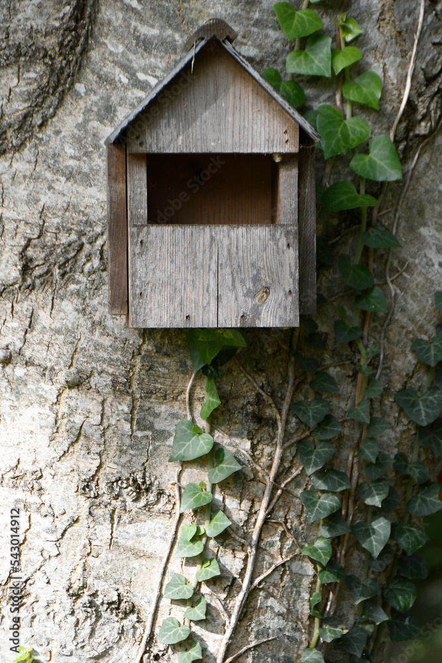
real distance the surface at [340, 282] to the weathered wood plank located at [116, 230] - 25cm.
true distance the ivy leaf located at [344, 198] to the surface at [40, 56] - 33cm.
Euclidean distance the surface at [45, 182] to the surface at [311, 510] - 43cm.
